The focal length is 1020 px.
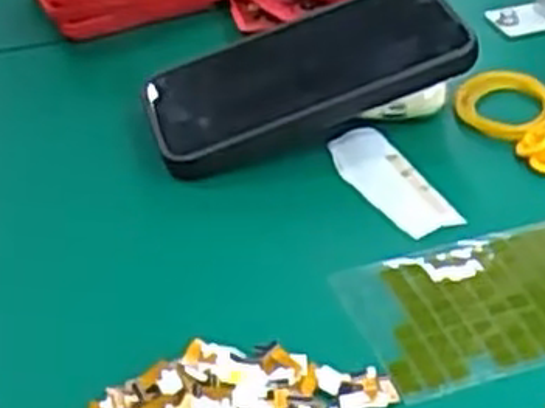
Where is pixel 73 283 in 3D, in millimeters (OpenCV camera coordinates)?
(-126, 50, 647)

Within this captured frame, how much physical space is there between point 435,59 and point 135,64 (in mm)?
166

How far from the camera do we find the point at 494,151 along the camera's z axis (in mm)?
505

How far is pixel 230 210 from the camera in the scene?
0.566m

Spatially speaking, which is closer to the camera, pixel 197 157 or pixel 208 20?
pixel 197 157

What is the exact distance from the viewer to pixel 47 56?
565 mm

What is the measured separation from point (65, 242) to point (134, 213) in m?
0.059

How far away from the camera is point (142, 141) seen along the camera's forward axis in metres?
0.567

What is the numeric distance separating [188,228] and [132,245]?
45 millimetres

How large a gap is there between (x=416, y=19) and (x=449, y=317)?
0.546 ft

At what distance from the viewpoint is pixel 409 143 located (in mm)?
508

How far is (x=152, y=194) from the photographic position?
1.940 feet

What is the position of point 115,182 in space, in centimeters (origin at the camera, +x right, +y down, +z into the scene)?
(-9.2, -1.3, 59.8)

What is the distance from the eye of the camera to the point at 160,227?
1.972 feet

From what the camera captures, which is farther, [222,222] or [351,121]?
[222,222]

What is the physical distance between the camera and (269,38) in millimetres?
522

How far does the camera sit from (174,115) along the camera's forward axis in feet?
1.618

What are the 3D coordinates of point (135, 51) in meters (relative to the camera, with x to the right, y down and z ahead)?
(-0.076, -0.084, 0.561)

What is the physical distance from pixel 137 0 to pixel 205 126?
0.128 meters

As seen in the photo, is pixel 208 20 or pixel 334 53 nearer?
pixel 334 53

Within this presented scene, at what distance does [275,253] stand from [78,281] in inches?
5.66
